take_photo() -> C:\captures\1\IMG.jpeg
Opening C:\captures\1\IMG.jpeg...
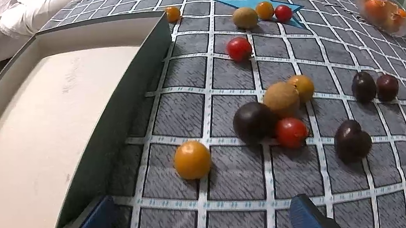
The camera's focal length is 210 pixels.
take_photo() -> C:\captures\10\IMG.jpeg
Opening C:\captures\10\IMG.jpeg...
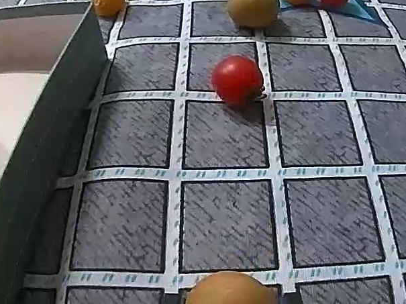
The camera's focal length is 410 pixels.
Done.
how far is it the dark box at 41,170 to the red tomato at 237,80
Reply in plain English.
About 3.4 inches, straight-line.
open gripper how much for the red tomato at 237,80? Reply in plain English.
I'd put it at 0.9 inches.
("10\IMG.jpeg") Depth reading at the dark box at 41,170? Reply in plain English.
5.6 inches from the camera.
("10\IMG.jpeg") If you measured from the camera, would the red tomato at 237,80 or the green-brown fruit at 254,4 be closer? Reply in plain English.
The red tomato.
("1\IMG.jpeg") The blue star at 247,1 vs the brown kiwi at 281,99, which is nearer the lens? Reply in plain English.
The brown kiwi is in front.
